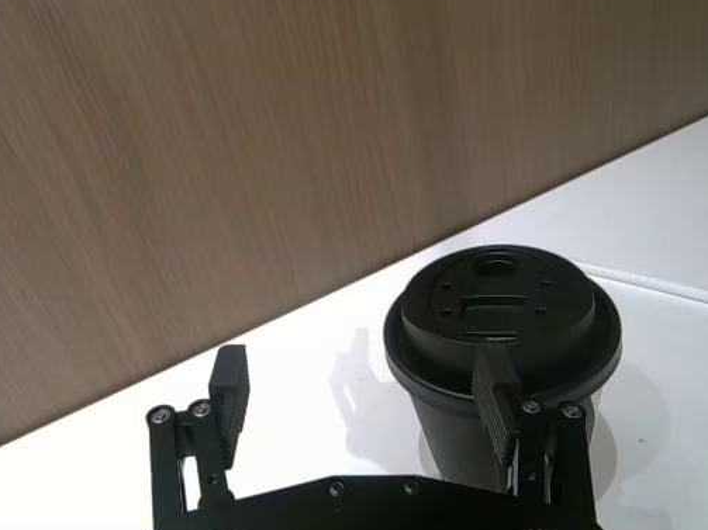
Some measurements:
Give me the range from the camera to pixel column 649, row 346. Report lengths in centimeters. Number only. 31.1
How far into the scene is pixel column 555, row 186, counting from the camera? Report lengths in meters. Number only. 0.491
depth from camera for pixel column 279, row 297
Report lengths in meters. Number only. 0.399
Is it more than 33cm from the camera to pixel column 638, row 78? Yes.
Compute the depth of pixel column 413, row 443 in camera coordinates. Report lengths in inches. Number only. 11.4
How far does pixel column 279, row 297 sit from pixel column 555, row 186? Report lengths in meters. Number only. 0.266
